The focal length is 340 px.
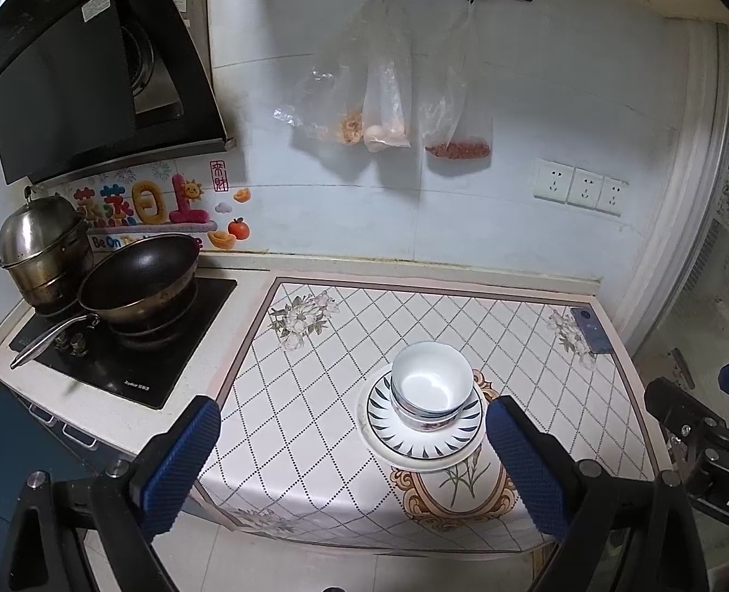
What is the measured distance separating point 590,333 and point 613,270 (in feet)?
0.782

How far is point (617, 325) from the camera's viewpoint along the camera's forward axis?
718 millimetres

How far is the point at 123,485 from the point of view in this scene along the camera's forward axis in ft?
0.190

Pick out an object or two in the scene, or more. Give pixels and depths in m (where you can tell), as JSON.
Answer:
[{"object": "steel pot", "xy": [45, 253]}, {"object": "patterned counter mat", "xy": [327, 378], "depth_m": 0.589}, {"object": "black wok", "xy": [140, 280], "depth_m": 0.699}, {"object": "blue phone", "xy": [591, 329], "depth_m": 0.682}]

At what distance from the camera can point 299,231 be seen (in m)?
0.801

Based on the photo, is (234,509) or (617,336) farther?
(617,336)

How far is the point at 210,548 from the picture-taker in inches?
34.11

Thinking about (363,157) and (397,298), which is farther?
(397,298)

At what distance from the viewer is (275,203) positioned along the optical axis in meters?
0.754

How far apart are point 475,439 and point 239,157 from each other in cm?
73.8

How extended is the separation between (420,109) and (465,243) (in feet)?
1.113

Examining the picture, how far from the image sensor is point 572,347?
25.41 inches

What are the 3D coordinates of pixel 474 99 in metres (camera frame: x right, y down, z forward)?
(0.212, -0.376, 0.531)

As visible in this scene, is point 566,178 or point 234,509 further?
point 566,178

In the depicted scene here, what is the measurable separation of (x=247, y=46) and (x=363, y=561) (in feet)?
4.943

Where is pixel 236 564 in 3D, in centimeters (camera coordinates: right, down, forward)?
(-44.9, 96.1, 83.4)

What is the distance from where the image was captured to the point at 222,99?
591mm

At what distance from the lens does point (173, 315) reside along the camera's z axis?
61.2 cm
